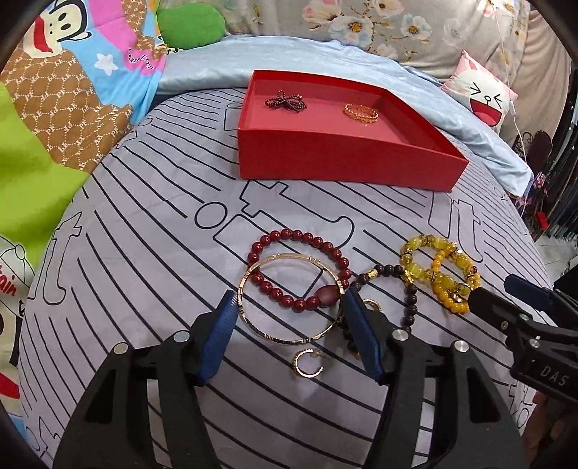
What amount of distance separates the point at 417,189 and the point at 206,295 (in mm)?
223

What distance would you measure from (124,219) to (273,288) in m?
0.137

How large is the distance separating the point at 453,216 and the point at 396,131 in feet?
0.584

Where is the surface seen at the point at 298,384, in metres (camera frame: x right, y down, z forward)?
(0.005, 0.081, 0.101)

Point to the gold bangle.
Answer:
(289, 299)

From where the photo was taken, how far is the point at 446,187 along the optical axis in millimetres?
206

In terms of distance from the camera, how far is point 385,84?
41.1 cm

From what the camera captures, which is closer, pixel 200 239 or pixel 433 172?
pixel 200 239

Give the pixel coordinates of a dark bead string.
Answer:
[286,102]

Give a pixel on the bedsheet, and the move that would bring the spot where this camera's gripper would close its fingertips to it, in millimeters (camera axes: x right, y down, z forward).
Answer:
(145, 253), offset (-103, -22, 4)

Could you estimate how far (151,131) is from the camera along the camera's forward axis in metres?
0.232

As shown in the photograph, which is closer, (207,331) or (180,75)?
(207,331)

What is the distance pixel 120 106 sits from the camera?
0.243 m

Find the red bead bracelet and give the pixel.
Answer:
(300, 267)

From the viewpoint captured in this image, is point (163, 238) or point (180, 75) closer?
point (163, 238)

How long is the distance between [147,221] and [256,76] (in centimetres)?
28.9

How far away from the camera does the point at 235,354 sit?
0.353 ft

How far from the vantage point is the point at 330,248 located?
0.149m

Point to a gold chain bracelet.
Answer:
(361, 113)

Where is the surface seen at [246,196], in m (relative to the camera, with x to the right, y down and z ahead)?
(-0.035, -0.031, 0.175)

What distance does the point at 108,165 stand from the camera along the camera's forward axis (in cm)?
18.7

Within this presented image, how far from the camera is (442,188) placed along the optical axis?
0.208 metres
